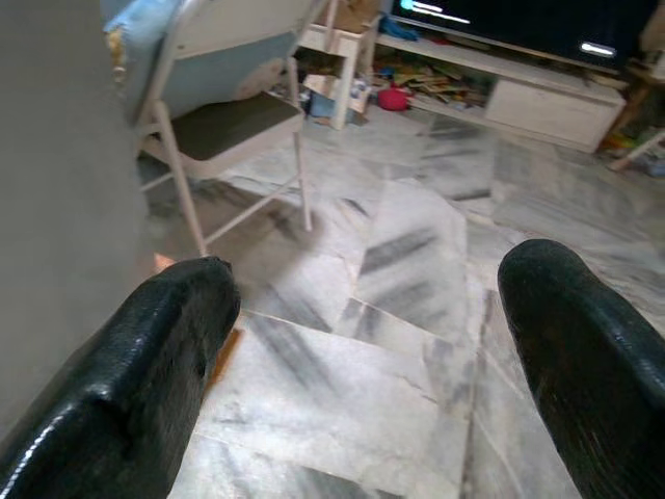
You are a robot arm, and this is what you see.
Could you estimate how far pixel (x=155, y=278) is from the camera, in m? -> 0.079m
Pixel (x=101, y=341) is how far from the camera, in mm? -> 63mm
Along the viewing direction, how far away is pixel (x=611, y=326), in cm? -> 6.6cm
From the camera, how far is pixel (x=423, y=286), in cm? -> 120.0cm
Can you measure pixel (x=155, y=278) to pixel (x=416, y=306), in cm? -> 110.5cm
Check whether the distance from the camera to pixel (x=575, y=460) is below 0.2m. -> yes
